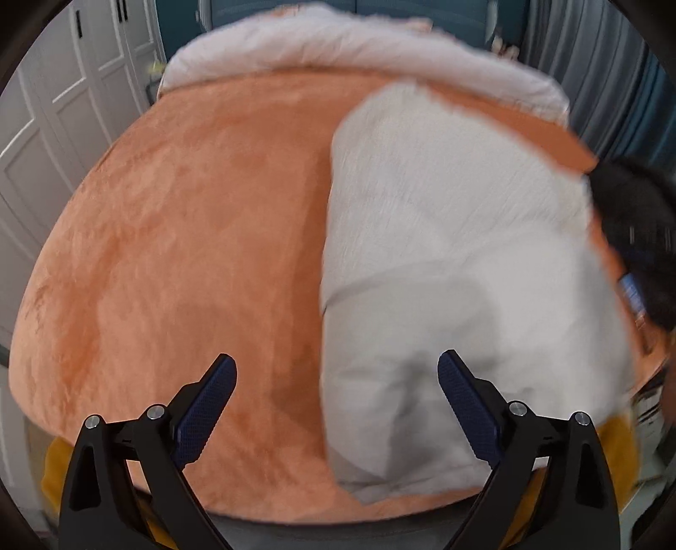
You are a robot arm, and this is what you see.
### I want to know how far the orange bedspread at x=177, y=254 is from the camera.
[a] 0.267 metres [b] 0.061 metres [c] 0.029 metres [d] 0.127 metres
a

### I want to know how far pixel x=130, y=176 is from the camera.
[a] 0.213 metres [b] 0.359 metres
b

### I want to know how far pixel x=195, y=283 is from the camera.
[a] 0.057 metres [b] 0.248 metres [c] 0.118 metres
b

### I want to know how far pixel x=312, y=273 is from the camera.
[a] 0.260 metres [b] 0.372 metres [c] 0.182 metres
a

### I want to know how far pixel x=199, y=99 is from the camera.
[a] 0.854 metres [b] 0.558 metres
b

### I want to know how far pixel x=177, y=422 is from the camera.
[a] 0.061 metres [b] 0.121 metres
a

